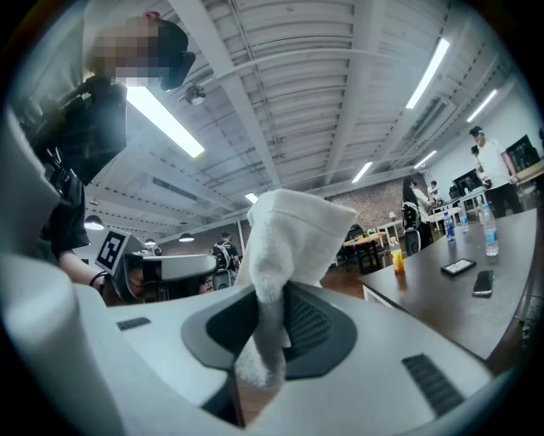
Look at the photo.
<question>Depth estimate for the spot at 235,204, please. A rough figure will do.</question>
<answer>about 487 centimetres</answer>
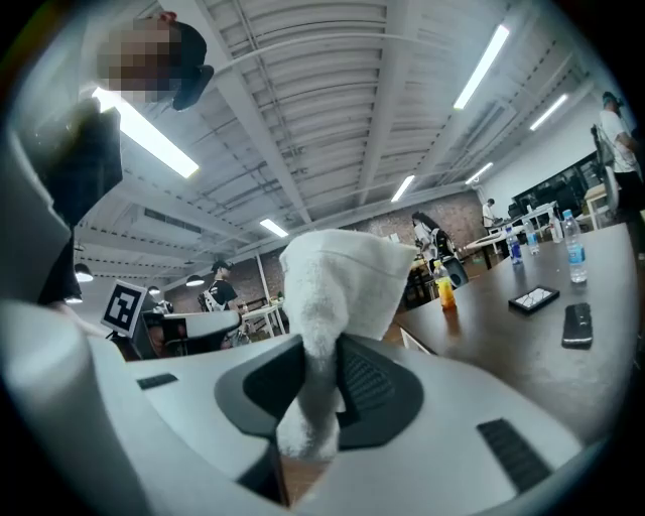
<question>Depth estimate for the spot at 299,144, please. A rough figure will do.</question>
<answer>about 204 centimetres</answer>
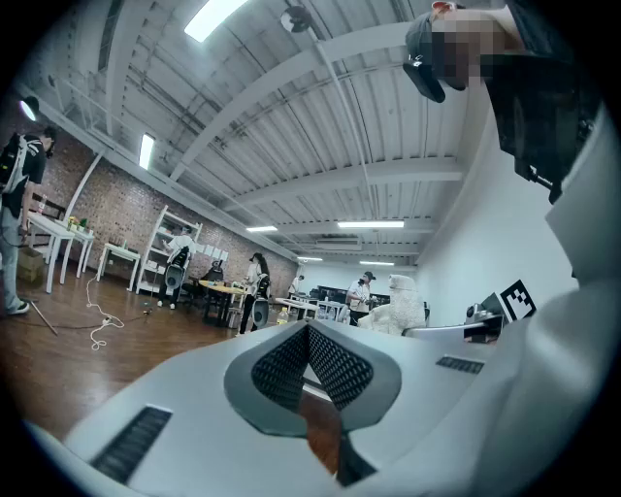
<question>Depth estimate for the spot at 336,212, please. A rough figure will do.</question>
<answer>about 368 centimetres</answer>
